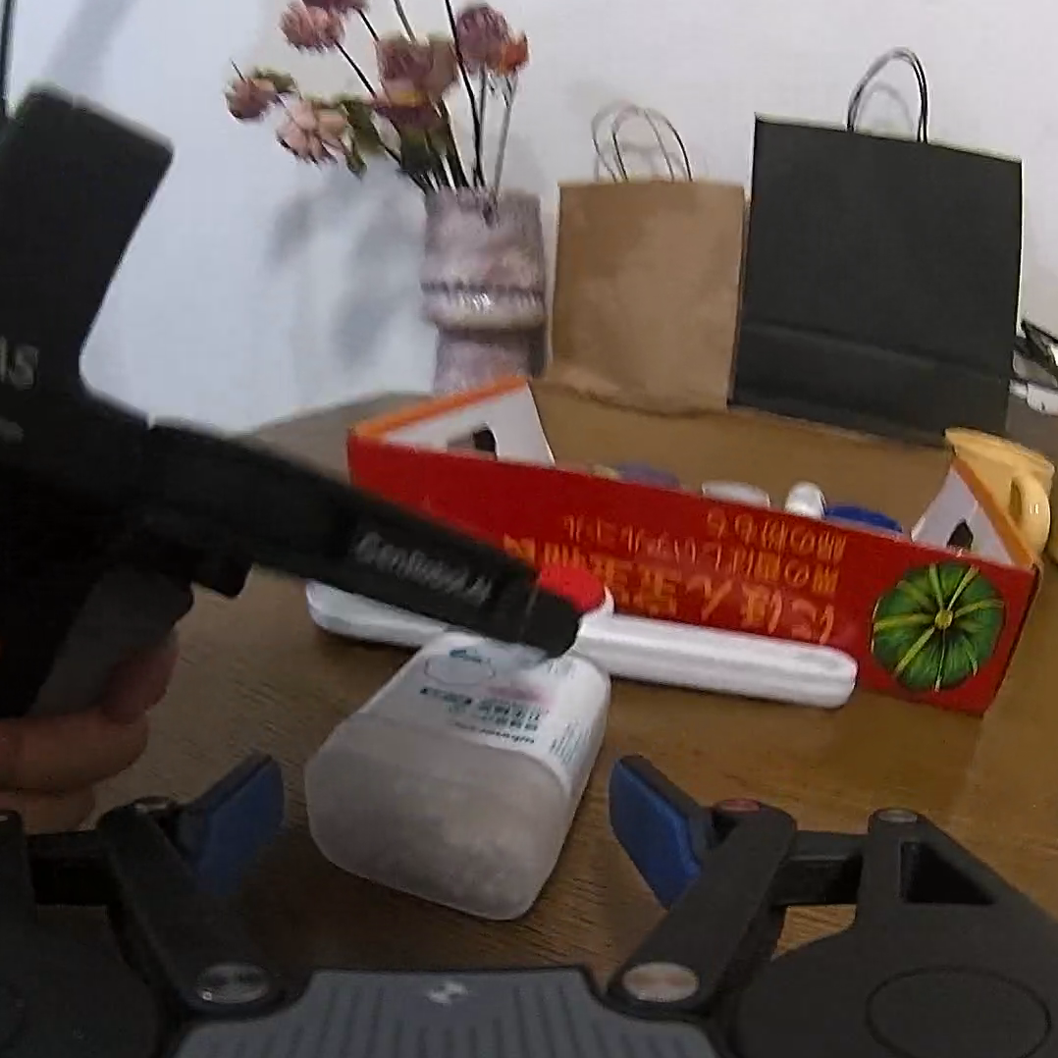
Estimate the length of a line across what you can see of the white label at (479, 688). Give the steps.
Actual span: about 5.8 cm
Edges: (410, 661), (592, 734)
Apparent span = sqrt((592 - 410)^2 + (734 - 661)^2) = 196 px
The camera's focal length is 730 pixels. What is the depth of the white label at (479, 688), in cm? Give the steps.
Depth = focal length * actual span / apparent span = 730 * 5.8 / 196 = 21.6 cm
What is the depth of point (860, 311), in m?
0.516
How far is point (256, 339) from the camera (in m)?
1.017
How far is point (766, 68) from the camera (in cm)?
54.1
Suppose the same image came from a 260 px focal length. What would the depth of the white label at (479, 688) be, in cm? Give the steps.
Depth = focal length * actual span / apparent span = 260 * 5.8 / 196 = 7.7 cm
